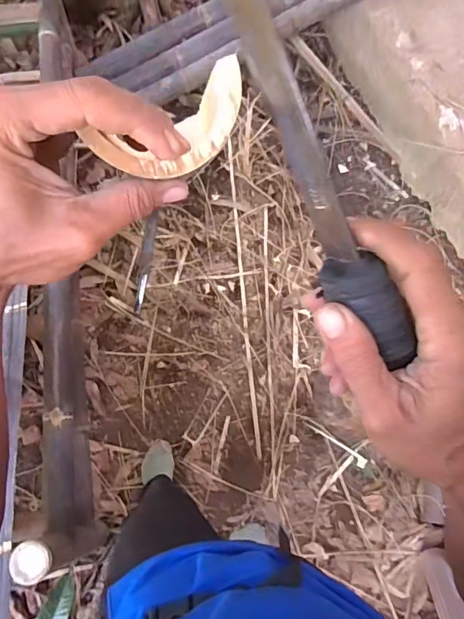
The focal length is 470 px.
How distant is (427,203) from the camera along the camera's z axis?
1666 mm

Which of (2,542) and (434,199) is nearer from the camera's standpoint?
(2,542)

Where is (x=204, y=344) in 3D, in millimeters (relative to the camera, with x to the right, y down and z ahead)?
(-91, 114, 1536)

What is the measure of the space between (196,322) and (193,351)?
0.095 metres

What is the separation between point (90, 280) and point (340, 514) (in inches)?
41.59

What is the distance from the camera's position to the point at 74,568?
1.265 metres

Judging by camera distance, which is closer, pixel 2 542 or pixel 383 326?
pixel 383 326

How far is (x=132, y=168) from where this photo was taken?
0.776 ft

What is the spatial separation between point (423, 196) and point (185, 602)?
155.9cm

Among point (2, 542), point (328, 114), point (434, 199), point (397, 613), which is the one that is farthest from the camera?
point (328, 114)

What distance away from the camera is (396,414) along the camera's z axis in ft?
0.777

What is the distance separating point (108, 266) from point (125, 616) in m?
1.196

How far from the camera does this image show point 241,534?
1.327 meters

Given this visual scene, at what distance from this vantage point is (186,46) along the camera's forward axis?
1.730 metres

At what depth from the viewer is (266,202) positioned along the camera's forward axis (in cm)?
169.0

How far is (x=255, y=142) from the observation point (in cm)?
174.2

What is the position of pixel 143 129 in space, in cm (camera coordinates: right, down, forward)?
(-4.1, -8.3, 21.7)

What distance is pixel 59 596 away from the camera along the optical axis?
123.1 cm

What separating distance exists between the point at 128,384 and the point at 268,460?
0.488 m

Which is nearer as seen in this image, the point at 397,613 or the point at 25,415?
the point at 397,613

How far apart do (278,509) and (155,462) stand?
0.380 meters

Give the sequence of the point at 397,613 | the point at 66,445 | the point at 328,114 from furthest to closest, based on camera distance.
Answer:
1. the point at 328,114
2. the point at 397,613
3. the point at 66,445

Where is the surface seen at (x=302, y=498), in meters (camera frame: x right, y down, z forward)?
(0.205, 0.550, 1.374)
